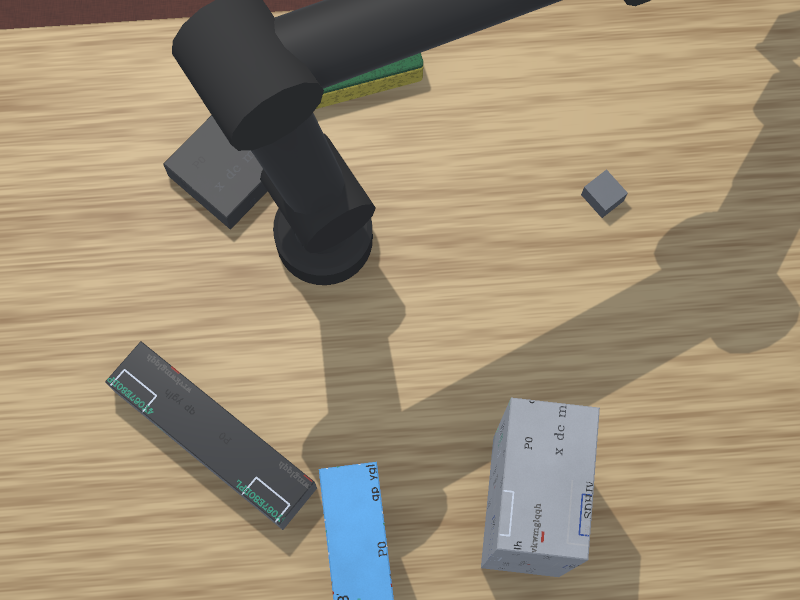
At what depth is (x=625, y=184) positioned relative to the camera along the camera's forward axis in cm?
109.2

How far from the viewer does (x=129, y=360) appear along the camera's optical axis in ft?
3.317

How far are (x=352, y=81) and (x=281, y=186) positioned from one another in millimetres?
223

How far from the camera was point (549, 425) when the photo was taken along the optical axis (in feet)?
2.891

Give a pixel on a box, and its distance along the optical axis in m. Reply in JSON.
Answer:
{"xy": [212, 435], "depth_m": 0.996}

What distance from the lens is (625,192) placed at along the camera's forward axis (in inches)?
42.14

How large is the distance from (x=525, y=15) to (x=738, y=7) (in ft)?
0.591

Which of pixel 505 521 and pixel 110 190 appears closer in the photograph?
pixel 505 521

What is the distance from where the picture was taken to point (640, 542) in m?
1.015

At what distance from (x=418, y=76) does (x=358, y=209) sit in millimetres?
199

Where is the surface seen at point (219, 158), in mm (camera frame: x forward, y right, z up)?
(1064, -143, 112)

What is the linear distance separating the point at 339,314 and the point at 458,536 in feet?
0.643

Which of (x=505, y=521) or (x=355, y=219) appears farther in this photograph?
(x=355, y=219)

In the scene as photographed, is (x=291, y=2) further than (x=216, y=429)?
Yes

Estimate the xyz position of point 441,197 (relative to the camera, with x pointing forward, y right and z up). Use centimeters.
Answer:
(108.8, 3.4, 8.3)

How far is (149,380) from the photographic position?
1007mm

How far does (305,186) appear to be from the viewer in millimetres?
879

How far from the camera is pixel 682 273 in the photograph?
1072mm
